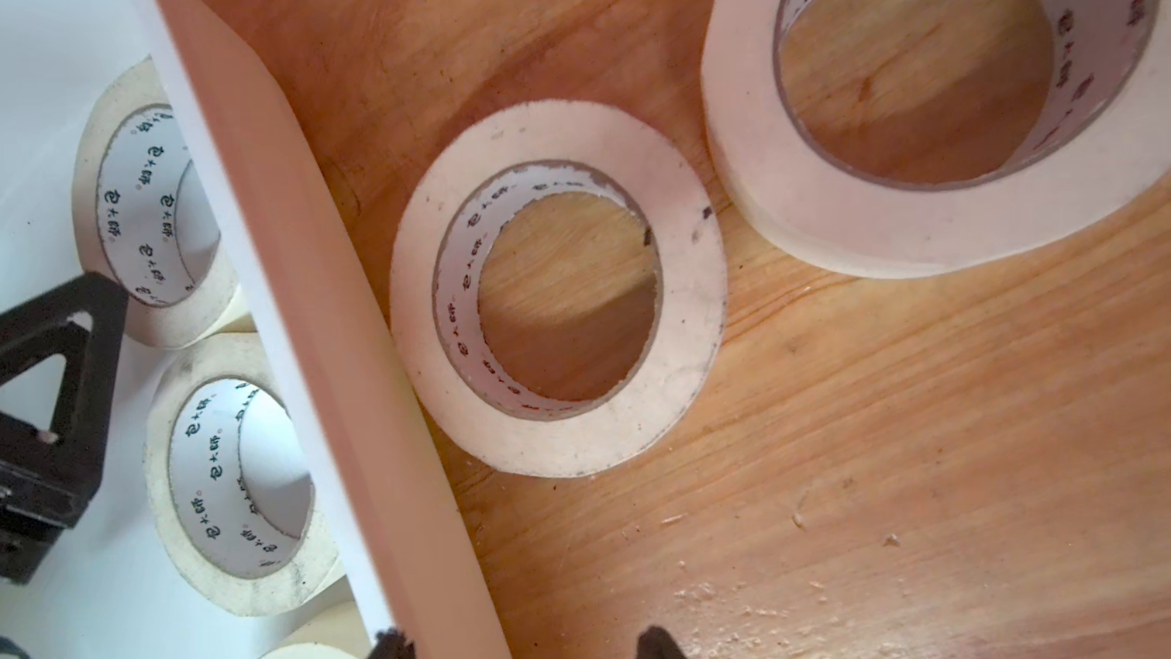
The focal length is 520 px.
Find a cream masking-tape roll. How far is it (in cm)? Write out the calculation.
Position in the image: (545, 149)
Edges: (390, 288), (726, 288)
Size in pixels = 726 − 390 = 336 px
Real size ≈ 11.5 cm
Depth = focal length × real size ÷ size in pixels = 520 × 11.5 ÷ 336 = 17.8 cm
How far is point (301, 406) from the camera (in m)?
0.14
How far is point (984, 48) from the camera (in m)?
0.16
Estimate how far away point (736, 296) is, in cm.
18.5
